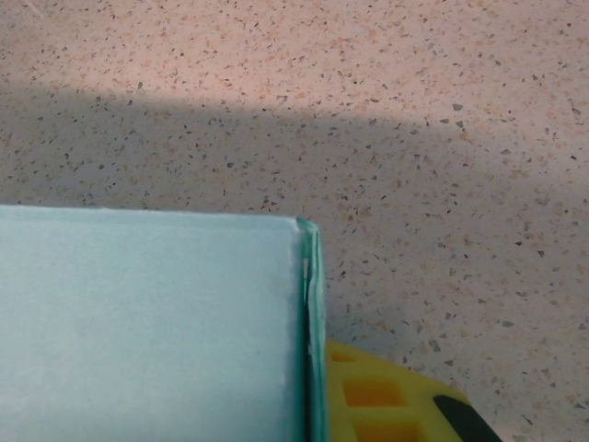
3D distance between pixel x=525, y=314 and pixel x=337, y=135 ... 0.108 metres
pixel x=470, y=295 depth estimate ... 0.141 metres
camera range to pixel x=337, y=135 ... 0.172 metres
